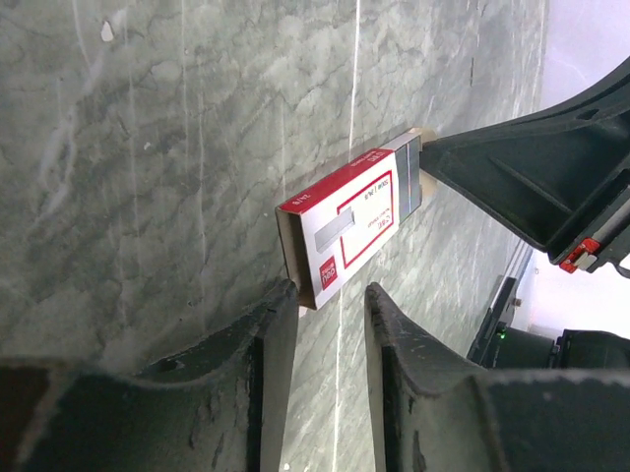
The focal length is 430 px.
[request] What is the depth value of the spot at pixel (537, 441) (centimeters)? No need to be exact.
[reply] around 3 cm
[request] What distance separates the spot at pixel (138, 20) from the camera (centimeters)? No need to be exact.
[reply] around 10 cm
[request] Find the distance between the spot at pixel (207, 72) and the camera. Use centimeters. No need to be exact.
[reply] around 11 cm
